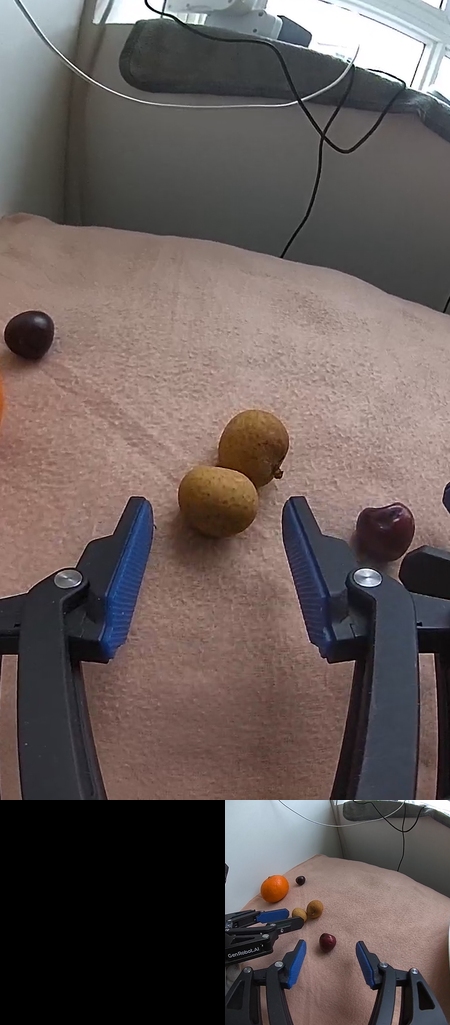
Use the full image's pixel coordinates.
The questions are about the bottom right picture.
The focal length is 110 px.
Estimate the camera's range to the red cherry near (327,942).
Looks like 0.134 meters.

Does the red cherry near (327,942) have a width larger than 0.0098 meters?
Yep.

